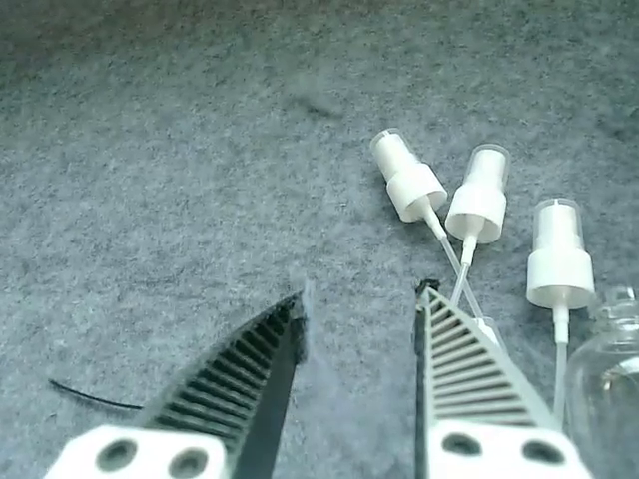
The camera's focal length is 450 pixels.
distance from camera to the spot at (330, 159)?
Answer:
23.8 centimeters
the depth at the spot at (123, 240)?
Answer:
24.2 centimeters
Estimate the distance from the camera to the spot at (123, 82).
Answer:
30.9 centimeters
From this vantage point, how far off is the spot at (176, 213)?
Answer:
24.4 centimeters
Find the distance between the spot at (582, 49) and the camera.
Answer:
23.6 centimeters
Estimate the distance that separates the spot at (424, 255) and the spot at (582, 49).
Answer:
14.5 centimeters
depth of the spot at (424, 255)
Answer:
20.0 centimeters
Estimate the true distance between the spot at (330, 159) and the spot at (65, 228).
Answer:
15.5 centimeters
